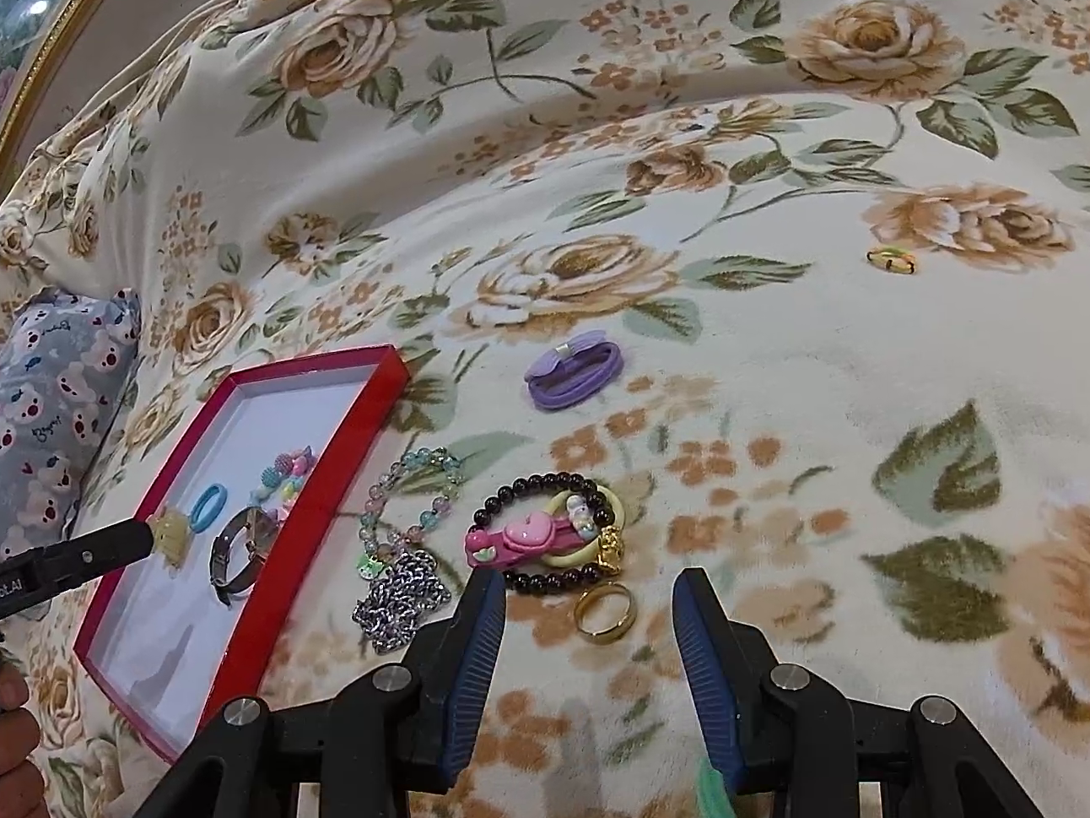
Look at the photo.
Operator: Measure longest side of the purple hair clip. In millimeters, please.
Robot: About 50 mm
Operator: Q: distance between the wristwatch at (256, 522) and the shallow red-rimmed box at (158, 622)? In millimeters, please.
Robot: About 133 mm
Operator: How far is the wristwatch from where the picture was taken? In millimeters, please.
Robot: About 257 mm
